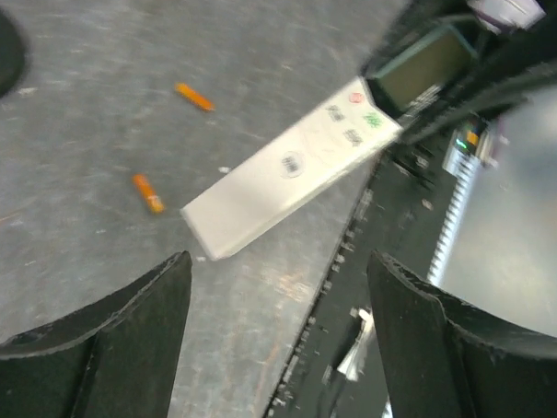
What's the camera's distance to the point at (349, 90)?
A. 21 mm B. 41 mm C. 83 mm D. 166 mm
D
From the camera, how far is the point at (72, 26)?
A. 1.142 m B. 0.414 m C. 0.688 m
B
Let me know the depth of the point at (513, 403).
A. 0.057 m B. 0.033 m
A
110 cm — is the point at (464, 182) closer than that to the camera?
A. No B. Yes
B
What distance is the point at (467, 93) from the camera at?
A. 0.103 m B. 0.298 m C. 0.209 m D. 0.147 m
D
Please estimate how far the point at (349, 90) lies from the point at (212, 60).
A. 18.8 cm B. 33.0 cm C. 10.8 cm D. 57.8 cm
B
